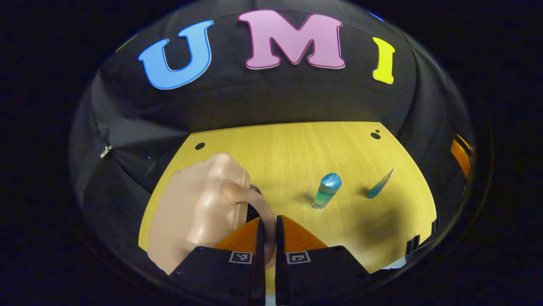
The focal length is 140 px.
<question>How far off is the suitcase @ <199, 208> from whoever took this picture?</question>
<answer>111 mm</answer>
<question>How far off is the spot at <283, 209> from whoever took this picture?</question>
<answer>345 mm</answer>
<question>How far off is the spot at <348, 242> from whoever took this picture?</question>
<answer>243 mm</answer>
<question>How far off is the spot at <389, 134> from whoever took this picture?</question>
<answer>541 mm</answer>
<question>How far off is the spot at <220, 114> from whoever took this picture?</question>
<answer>541 mm</answer>
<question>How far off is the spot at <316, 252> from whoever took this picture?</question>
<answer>62 mm</answer>
